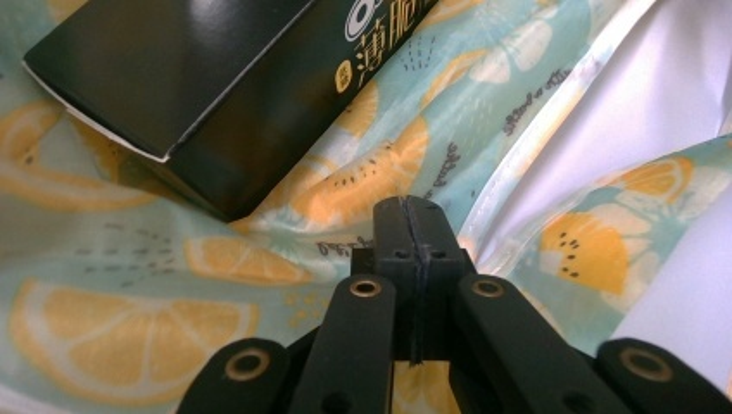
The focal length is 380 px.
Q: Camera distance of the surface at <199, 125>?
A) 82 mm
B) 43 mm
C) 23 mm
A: A)
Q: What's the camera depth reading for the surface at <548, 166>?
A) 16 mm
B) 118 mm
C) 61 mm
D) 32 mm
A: B)
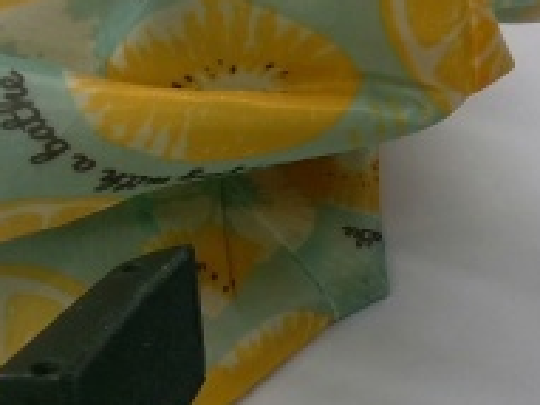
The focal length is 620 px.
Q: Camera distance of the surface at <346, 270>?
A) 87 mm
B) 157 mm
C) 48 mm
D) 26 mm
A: B)
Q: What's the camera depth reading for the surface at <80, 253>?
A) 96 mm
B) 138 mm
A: B)
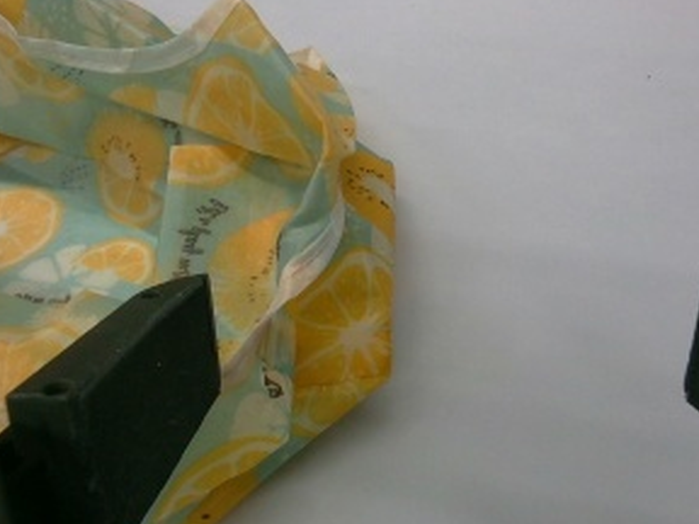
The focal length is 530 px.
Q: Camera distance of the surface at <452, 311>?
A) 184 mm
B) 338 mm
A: A)
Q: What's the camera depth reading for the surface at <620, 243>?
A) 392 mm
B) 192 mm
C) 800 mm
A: B)
